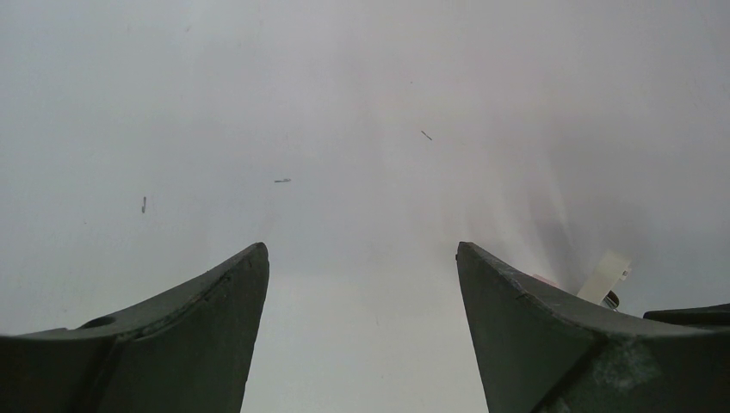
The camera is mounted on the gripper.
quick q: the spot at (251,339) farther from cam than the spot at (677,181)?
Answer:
no
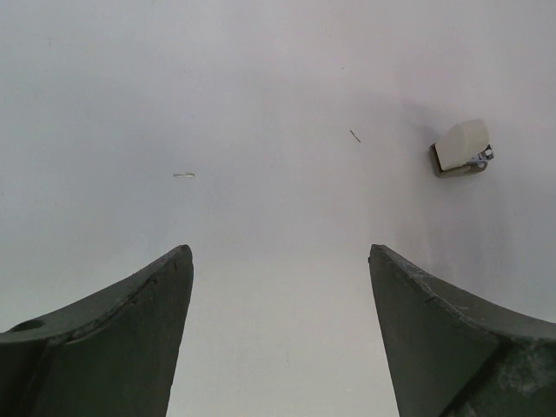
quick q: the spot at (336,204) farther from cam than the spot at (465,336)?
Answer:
yes
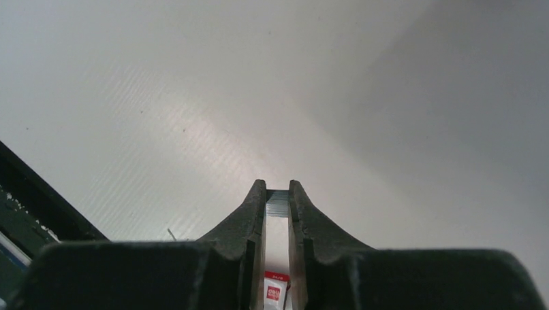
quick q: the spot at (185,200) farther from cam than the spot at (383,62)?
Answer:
yes
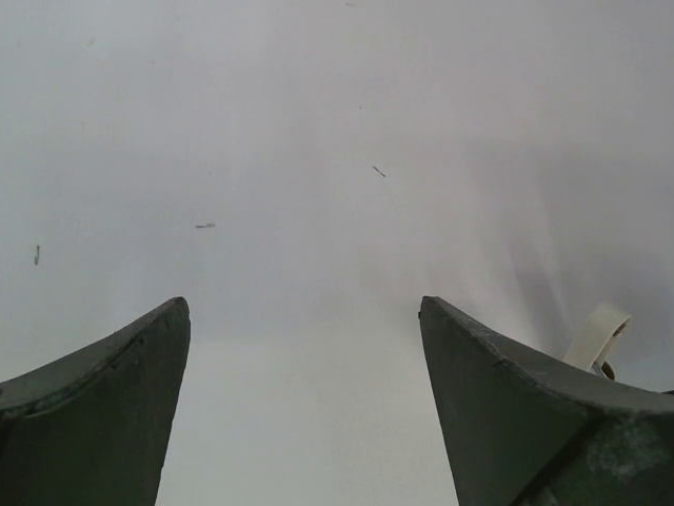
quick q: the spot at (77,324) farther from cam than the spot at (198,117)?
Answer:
no
